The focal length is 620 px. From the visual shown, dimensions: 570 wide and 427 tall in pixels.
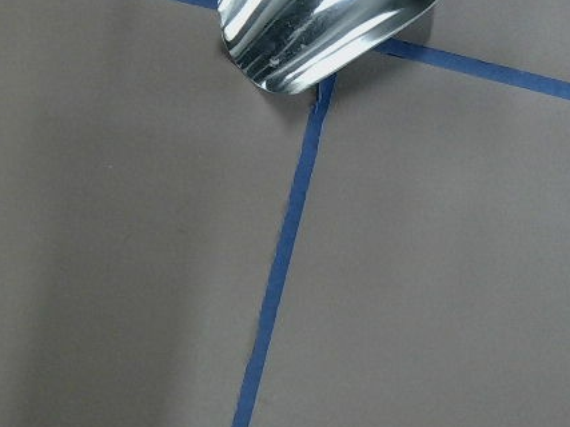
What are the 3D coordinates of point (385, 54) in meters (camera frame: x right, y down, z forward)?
(0.060, -0.096, 0.367)

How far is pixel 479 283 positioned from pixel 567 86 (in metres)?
0.132

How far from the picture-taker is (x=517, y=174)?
1.219 feet

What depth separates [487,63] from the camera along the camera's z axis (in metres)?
0.367

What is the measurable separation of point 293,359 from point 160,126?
16.1 cm

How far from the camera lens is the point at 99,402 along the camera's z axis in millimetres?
378

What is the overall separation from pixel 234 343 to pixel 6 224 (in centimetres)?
15.3

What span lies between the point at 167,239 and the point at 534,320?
0.228 m

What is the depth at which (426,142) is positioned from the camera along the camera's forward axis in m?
0.370

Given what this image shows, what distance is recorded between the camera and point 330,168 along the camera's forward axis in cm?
37.1

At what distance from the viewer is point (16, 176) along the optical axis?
36.9 centimetres

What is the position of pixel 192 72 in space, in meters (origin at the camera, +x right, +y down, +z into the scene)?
(-0.055, -0.084, 0.366)

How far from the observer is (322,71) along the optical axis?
344 mm

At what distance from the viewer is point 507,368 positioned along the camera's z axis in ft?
1.242

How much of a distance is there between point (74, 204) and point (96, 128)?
0.047 m

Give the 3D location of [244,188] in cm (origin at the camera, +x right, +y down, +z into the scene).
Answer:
(-2.4, -1.5, 37.1)

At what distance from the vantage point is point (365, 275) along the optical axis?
1.229ft

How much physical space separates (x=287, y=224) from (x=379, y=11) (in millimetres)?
135
